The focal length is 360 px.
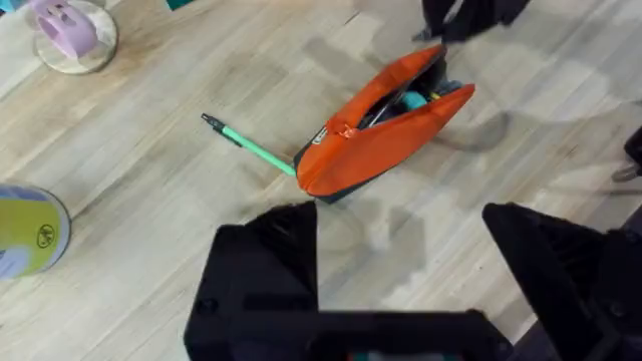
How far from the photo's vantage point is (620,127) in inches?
19.44

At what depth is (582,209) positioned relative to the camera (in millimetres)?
479

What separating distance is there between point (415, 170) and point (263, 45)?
26.2cm

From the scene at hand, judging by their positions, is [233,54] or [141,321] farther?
[233,54]

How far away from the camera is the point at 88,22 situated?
413 mm

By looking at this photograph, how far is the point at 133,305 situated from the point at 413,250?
35.1 centimetres

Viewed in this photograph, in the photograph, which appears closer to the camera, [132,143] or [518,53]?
[132,143]

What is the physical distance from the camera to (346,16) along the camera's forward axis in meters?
0.498

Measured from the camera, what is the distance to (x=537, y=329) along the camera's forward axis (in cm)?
45.8

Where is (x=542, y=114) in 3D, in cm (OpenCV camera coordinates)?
(30.2, -9.3, 49.2)

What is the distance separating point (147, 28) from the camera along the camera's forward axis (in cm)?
48.6

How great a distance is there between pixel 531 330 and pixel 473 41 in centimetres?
38.4

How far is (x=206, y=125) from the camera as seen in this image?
1.552ft

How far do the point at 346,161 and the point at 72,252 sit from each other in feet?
1.158

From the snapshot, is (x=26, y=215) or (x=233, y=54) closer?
(x=26, y=215)

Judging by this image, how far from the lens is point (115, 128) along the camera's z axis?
0.468 m

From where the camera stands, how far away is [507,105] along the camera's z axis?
0.491 metres

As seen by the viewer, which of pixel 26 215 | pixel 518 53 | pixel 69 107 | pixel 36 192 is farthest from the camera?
pixel 518 53

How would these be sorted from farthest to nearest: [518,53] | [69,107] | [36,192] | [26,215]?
[518,53], [69,107], [36,192], [26,215]

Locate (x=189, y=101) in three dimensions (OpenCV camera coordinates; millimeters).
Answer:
(-168, -107, 476)

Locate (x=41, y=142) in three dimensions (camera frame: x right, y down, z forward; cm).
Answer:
(-35.0, -5.2, 46.2)

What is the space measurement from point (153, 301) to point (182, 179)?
0.497ft

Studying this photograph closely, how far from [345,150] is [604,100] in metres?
0.388
